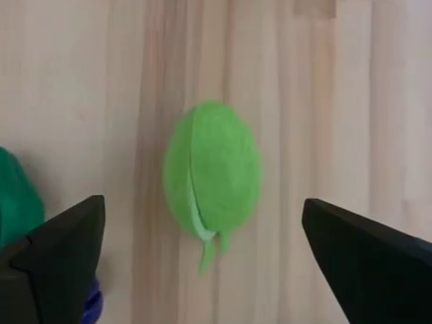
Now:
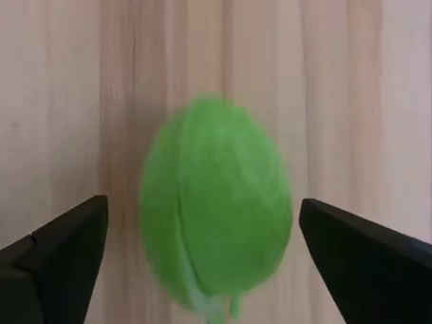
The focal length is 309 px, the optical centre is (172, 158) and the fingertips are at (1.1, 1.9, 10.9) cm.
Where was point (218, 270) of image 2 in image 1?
[214, 211]
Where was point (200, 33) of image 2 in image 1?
[209, 61]
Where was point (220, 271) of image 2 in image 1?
[216, 212]
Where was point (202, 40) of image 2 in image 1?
[210, 66]
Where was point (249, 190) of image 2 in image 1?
[237, 167]
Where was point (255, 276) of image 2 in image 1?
[237, 219]
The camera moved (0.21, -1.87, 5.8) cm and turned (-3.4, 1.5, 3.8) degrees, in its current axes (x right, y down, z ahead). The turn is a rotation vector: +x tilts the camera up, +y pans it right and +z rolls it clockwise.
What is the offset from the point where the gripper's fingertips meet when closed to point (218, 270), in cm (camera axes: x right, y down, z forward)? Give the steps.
Same point in image 1: (214, 211)
Lens distortion: small
Without the rotation = (214, 211) rotated by (3.4, -1.5, -3.8) degrees = (208, 190)
Parallax in y = 190 − 270 = -80 px
Pixels from centre = 190 − 158 = 32 px
Depth = (focal length × move down − pixels from centre × move ahead) ÷ parallax = (309 × (-1.87) − 32 × 5.8) ÷ (-80) = (-577.83 − 185.6) ÷ (-80) = -763.43 ÷ (-80) = 9.5 cm
Right of the camera = (x − centre x) × depth ÷ focal length = (218 − 172) × 9.5 ÷ 309 = 1.4 cm
Down from the camera = (y − centre y) × depth ÷ focal length = (270 − 158) × 9.5 ÷ 309 = 3.4 cm
Offset = (right, down, depth) − fingertips = (1.4, 3.4, 9.5) − (1.1, 1.9, 10.9) = (0.3, 1.5, -1.4) cm
Would closing now pinch that exact spot? maybe
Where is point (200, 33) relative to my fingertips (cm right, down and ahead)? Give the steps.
Same point in image 1: (209, 61)
Lens distortion: small
Without the rotation = (209, 61) rotated by (3.4, -1.5, -3.8) degrees = (194, 39)
Parallax in x = 194 − 200 = -6 px, too small to triangulate
Depth by eye ≈ 12.1 cm
Right of the camera = (x − centre x) × depth ÷ focal length = (200 − 172) × 12.1 ÷ 309 = 1.1 cm
Down from the camera = (y − centre y) × depth ÷ focal length = (33 − 158) × 12.1 ÷ 309 = -4.9 cm
Offset = (right, down, depth) − fingertips = (1.1, -4.9, 12.1) − (1.1, 1.9, 10.9) = (0.0, -6.8, 1.2) cm
Would closing now pinch that exact spot? no
